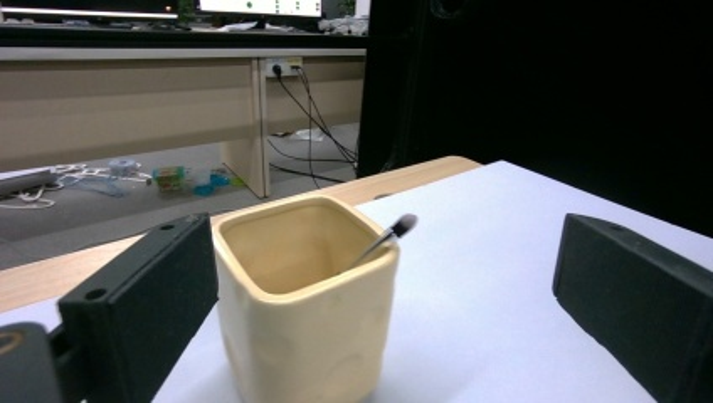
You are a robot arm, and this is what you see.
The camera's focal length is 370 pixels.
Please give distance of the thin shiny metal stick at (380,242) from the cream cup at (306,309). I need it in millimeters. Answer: I get 59 millimeters.
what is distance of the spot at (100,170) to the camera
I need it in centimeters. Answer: Maybe 202.3 centimeters.
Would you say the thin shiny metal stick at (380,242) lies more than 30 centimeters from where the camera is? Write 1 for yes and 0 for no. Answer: 0
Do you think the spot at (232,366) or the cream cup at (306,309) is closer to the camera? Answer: The cream cup at (306,309) is closest.
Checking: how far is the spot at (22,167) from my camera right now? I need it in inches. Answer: Its depth is about 48.1 inches.
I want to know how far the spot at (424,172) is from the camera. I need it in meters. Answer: Somewhere near 0.616 meters.
